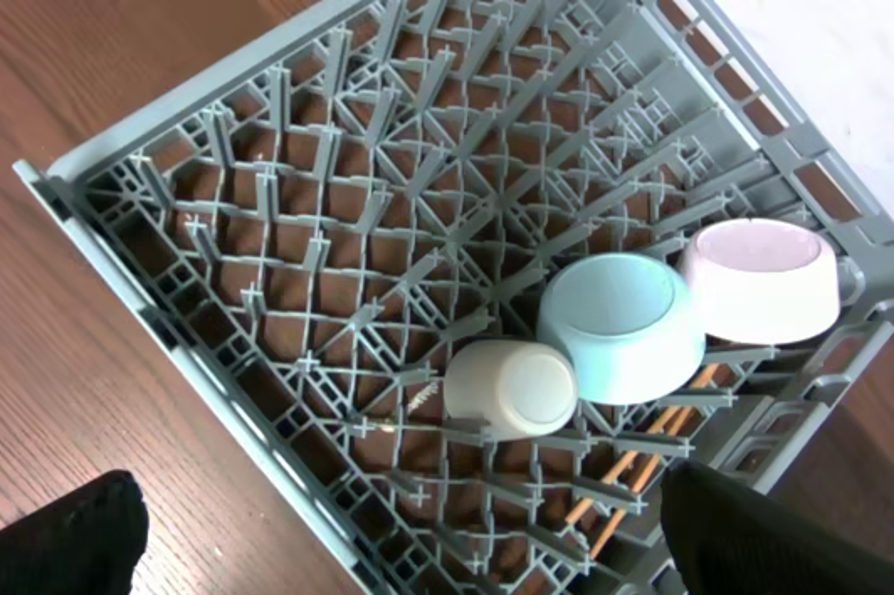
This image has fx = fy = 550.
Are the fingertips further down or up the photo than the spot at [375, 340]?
The fingertips are further down in the photo.
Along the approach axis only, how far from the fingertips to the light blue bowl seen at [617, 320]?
The axial distance from the jaws to the light blue bowl seen at [617, 320] is 10.0 inches.
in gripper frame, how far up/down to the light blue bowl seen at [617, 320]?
In the gripper's frame, the vertical correction needed to align with the light blue bowl seen at [617, 320] is 3.9 inches down.
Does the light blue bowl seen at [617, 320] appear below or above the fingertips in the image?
In the image, the light blue bowl seen at [617, 320] is above the fingertips.
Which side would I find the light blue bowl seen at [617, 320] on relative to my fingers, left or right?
The lateral correction needed for the light blue bowl seen at [617, 320] is to the right.
